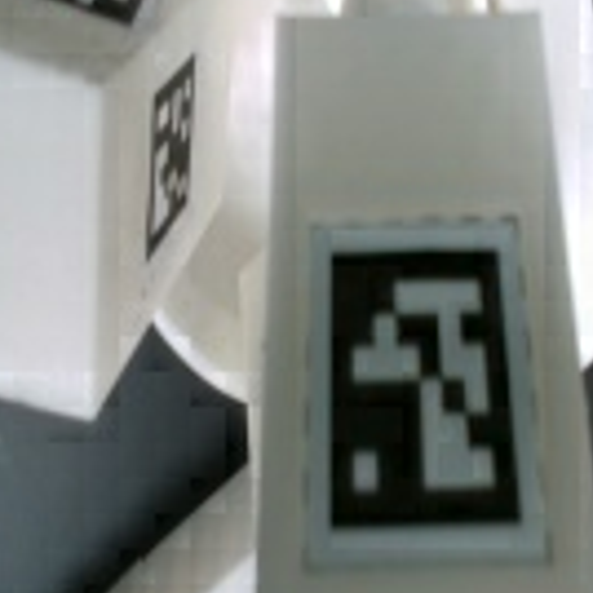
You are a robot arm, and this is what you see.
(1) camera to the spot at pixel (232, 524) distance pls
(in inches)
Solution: 9.0 inches.
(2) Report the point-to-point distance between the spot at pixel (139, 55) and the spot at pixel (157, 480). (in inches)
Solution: 5.2 inches.
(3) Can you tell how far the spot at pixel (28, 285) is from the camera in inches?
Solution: 4.7 inches.
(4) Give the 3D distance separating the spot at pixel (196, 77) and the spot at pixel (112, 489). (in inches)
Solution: 4.6 inches.
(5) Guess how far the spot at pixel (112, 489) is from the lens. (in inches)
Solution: 9.5 inches.
